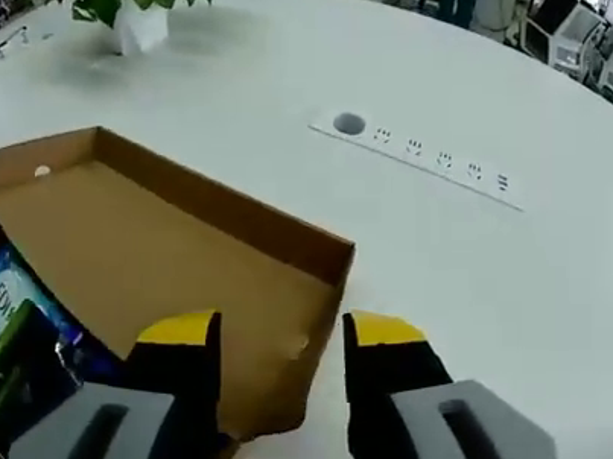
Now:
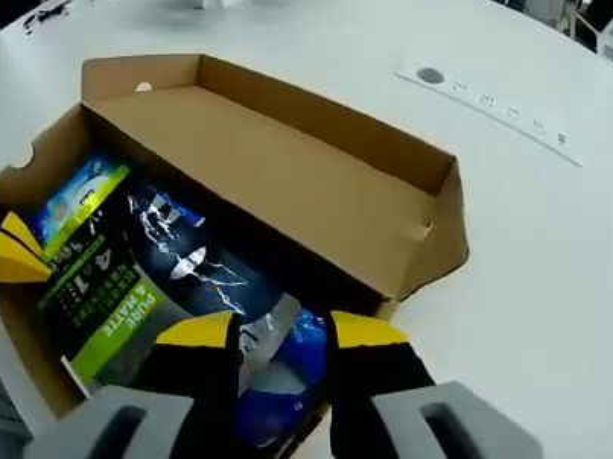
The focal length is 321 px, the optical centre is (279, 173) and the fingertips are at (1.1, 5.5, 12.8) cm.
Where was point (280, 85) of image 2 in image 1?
[171, 167]
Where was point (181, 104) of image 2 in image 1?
[79, 186]
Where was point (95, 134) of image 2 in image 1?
out of view
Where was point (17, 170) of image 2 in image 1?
out of view
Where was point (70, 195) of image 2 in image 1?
out of view
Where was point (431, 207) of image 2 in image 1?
[323, 304]
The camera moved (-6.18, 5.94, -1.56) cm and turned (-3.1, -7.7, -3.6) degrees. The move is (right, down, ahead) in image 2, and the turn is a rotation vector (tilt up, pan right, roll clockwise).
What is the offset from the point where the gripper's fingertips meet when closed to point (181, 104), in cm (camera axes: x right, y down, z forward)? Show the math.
In image 1: (79, 186)
Lens distortion: too large to triangulate
Depth ≈ 29.8 cm
Right of the camera ≈ -9.5 cm
Down from the camera ≈ -6.8 cm
From the fingertips = (right, down, depth) - fingertips = (-9.5, -6.8, 29.8) - (1.1, 5.5, 12.8) = (-10.6, -12.3, 17.0) cm
Between the fingers? no
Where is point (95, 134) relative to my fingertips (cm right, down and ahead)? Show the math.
In image 1: out of view, so can't triangulate
Depth ≈ 26.8 cm
Right of the camera ≈ -17.5 cm
Down from the camera ≈ -3.8 cm
From the fingertips = (right, down, depth) - fingertips = (-17.5, -3.8, 26.8) - (1.1, 5.5, 12.8) = (-18.6, -9.3, 14.0) cm
Between the fingers? no
